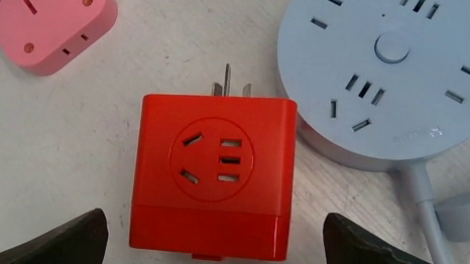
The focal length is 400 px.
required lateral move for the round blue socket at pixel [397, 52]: Right
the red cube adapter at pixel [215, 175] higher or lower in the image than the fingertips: Higher
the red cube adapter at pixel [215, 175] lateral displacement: Right by 0.001 m
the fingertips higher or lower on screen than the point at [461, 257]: Higher
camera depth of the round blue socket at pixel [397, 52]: 0.168 m
